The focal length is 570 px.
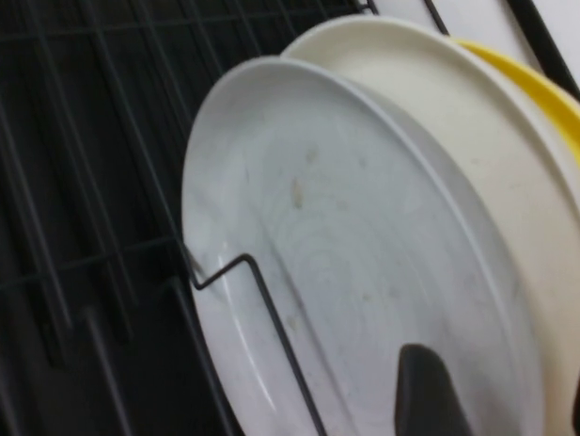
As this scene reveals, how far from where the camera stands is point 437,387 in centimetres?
9.3

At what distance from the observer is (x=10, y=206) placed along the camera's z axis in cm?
28.6

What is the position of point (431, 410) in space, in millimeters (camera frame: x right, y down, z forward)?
(21, 29, 86)

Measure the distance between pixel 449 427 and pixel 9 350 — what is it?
243 millimetres

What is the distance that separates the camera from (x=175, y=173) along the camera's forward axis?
0.32 metres

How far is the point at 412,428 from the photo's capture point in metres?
0.08

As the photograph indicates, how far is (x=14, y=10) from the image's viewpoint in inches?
12.51

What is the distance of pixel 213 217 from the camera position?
26.3 cm

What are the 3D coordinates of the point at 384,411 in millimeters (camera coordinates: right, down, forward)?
(33, 68, 202)

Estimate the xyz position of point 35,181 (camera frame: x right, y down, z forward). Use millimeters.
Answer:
(-131, -19, 293)

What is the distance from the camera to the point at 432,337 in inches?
6.85

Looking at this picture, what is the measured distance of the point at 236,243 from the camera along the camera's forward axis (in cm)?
26.0

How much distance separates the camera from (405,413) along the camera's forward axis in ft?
0.28

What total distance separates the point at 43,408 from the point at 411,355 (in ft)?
0.73

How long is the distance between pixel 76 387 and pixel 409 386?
0.740 ft
